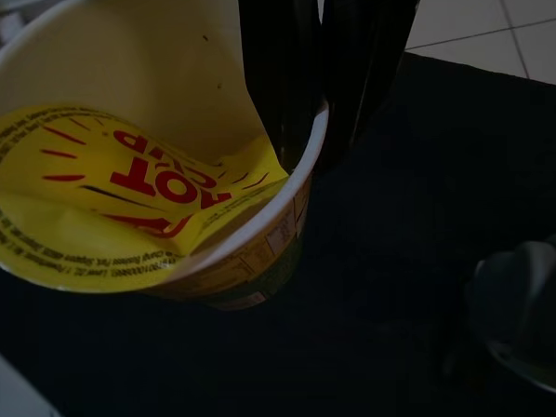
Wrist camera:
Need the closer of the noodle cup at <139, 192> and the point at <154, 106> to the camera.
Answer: noodle cup at <139, 192>
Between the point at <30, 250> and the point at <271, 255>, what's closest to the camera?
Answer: point at <30, 250>
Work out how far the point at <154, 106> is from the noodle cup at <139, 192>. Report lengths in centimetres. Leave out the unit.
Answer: 4.0
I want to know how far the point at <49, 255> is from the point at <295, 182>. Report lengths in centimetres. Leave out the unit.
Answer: 4.2
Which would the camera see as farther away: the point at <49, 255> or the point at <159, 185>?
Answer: point at <159, 185>
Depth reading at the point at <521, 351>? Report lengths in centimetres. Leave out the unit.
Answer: 24.7
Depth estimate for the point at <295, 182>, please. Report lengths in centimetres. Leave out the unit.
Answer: 6.6
